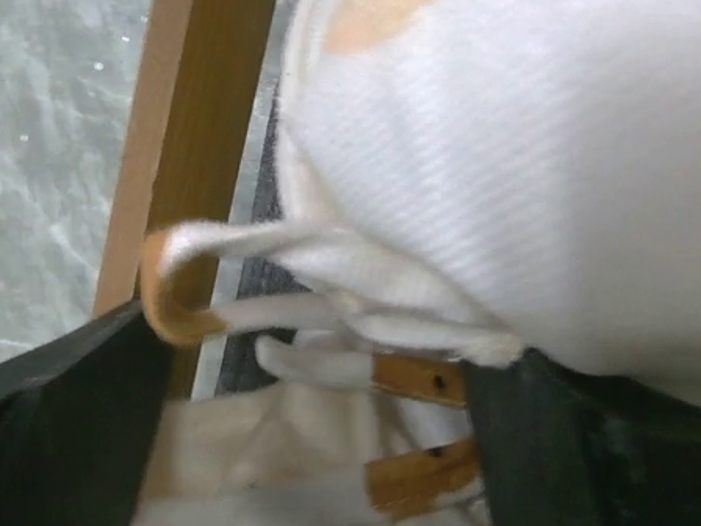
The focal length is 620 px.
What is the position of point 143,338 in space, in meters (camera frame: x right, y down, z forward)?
(-0.043, 0.016, 0.128)

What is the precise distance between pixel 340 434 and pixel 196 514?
0.116 ft

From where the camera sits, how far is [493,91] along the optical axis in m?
0.066

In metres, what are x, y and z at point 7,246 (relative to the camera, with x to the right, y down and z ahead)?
(-0.144, -0.007, 0.252)

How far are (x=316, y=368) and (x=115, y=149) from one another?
0.150 metres

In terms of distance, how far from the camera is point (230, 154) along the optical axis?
171 mm

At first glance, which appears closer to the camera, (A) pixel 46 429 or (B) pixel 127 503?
(A) pixel 46 429

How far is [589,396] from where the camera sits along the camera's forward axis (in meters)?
0.084

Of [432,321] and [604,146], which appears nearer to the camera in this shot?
[604,146]

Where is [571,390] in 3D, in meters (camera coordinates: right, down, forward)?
(0.031, 0.018, 0.086)

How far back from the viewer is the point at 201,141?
149mm

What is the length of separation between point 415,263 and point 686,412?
3.9cm

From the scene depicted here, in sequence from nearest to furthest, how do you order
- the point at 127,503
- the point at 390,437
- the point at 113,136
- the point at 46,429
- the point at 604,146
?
the point at 604,146, the point at 46,429, the point at 127,503, the point at 390,437, the point at 113,136

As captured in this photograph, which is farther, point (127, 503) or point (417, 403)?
point (417, 403)

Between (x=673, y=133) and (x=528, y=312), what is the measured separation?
0.090 feet

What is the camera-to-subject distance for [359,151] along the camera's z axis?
7.7 cm

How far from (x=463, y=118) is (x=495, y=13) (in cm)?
1.1

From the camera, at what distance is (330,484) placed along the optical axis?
0.447 feet

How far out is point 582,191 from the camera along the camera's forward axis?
0.218ft

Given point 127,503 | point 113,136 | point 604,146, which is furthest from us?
point 113,136

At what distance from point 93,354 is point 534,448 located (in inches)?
2.87

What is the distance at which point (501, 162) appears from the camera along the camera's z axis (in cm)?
6.8

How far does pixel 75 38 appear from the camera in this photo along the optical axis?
235mm
